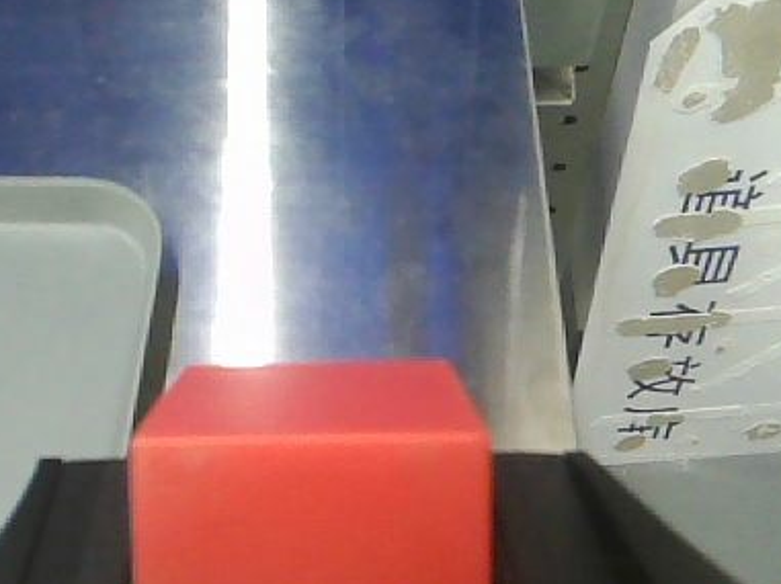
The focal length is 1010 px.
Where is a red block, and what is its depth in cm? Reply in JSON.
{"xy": [312, 562], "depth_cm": 9.3}
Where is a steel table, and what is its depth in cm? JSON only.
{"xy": [273, 101], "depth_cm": 42.0}
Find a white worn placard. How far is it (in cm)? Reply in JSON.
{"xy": [773, 203], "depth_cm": 84.4}
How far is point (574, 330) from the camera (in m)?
0.979
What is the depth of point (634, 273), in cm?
90.5
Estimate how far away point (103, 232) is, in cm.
37.4
